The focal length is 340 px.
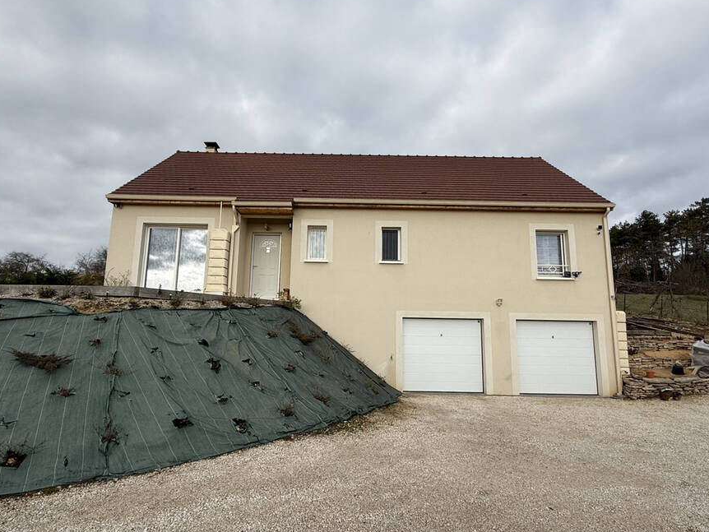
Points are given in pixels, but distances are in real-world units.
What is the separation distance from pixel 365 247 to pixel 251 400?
5.42 meters

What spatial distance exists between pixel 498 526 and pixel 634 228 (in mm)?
34969

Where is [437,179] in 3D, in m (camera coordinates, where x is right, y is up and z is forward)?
(2.67, 2.77, 11.16)

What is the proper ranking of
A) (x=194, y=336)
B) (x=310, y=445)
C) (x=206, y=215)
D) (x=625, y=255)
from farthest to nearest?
1. (x=625, y=255)
2. (x=206, y=215)
3. (x=194, y=336)
4. (x=310, y=445)

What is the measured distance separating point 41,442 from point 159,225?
714 cm

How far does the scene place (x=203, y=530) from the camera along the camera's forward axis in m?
2.78

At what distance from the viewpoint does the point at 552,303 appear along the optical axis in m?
9.39

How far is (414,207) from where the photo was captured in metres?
9.93

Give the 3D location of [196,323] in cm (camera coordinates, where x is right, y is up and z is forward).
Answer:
(-300, -110, 644)

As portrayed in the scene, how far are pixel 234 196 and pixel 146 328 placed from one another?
5052 millimetres

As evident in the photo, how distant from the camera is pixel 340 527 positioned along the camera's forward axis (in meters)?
2.90

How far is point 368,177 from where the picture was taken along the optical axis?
36.9 feet

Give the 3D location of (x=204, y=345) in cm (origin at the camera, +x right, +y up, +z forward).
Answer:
(-270, -144, 607)

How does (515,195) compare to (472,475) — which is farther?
(515,195)

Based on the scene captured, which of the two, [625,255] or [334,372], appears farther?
[625,255]

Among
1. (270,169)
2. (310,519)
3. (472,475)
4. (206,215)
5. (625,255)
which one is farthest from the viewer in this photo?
(625,255)

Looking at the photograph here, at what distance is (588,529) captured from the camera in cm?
296

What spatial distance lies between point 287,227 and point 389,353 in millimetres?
4821

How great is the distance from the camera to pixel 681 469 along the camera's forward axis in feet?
14.8

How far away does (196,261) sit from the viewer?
9.71m

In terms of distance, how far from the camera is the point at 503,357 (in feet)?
29.7

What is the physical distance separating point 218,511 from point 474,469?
3026 millimetres

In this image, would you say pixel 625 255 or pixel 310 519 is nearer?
pixel 310 519
